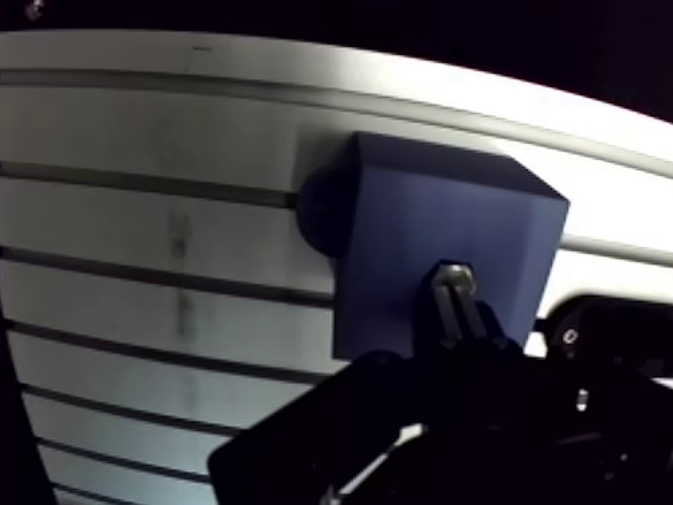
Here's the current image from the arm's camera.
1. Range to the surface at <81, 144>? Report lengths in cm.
23
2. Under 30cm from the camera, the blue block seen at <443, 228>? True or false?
True.
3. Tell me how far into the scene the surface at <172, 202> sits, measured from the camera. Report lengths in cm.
24
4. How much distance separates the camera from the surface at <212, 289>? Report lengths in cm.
26
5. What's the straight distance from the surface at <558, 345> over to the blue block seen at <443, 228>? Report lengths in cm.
14
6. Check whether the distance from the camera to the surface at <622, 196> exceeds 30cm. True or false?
False.
